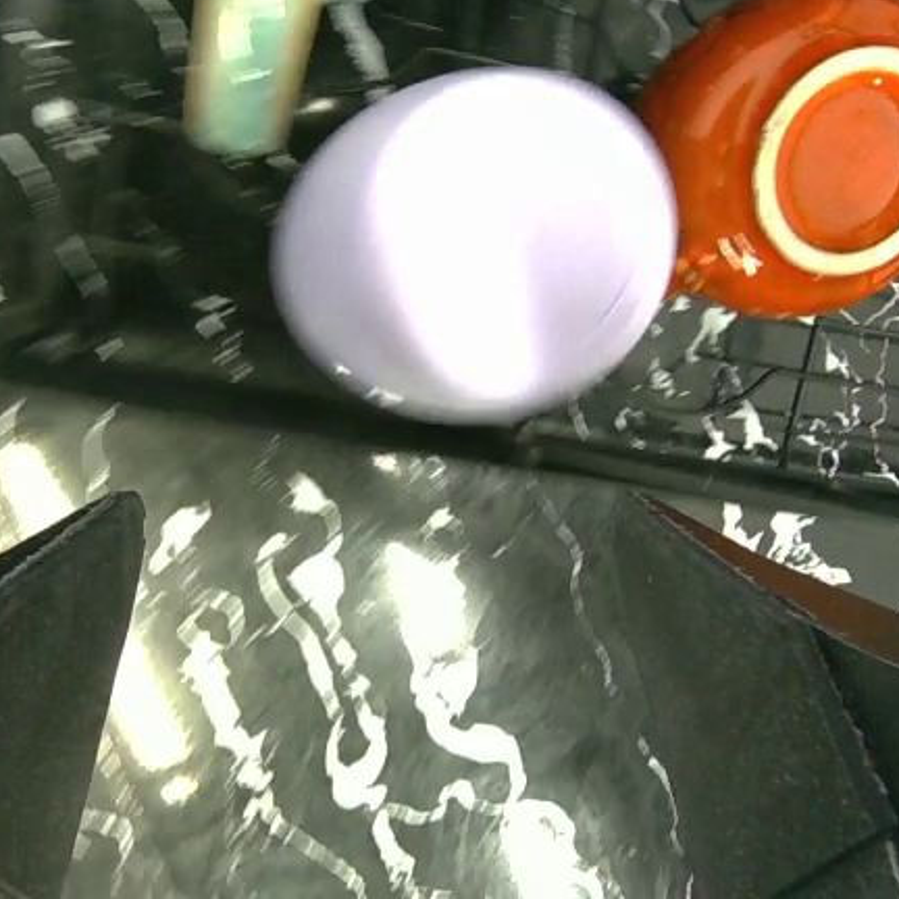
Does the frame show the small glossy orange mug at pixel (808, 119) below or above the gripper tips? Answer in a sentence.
The small glossy orange mug at pixel (808, 119) appears above the gripper tips in the frame.

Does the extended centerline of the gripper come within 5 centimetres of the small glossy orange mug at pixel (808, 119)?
no

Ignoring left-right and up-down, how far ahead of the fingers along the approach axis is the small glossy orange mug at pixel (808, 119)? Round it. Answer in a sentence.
Projected onto the approach axis, the distance from the fingertips to the small glossy orange mug at pixel (808, 119) comes to 9 centimetres.

